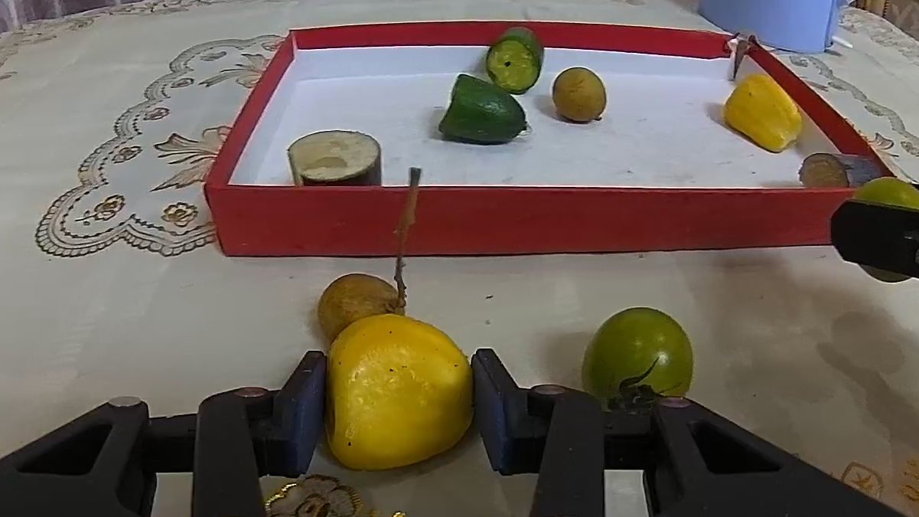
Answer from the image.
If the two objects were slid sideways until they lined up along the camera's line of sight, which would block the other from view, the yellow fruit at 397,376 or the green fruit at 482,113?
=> the yellow fruit
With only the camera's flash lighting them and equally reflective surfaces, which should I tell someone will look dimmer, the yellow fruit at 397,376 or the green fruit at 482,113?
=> the green fruit
